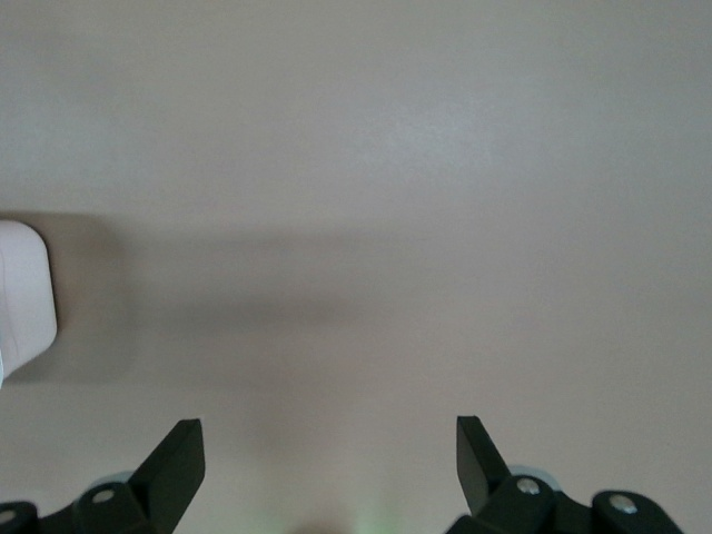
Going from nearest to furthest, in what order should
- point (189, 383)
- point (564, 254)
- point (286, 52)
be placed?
1. point (286, 52)
2. point (564, 254)
3. point (189, 383)

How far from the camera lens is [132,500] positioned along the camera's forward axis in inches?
4.19

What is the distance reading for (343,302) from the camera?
2.006 feet

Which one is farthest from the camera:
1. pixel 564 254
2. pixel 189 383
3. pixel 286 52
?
pixel 189 383

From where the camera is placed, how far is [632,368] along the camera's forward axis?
619 millimetres

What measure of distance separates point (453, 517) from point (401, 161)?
55.8cm

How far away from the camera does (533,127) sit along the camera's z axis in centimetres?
55.5

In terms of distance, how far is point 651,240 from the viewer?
0.580 meters

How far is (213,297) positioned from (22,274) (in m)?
0.232

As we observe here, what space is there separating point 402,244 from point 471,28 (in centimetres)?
28.5

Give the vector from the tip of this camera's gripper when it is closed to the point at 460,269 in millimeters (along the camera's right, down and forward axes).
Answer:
(151, -58, 433)

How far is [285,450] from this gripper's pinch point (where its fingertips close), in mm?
555

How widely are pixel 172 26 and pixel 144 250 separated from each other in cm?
29.8

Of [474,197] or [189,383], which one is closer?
[474,197]

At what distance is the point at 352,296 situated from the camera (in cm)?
60.9

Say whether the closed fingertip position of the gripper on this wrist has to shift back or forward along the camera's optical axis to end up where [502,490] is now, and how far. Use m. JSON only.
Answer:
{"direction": "back", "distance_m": 0.056}

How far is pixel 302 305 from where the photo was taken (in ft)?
2.015

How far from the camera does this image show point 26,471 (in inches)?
26.92

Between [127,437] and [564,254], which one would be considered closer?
[564,254]

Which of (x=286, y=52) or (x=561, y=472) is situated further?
(x=561, y=472)

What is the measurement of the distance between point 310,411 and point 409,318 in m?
0.207

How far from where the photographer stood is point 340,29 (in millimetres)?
538

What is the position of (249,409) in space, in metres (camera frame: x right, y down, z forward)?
(-0.165, 0.214, 0.650)

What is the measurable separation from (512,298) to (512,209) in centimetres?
12.4

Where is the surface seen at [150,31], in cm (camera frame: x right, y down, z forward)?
(-26.6, -30.3, 54.5)

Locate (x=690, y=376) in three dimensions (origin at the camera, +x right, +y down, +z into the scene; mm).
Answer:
(481, 156, 618)

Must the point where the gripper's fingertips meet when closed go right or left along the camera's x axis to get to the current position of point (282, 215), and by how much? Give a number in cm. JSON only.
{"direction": "left", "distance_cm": 9.4}
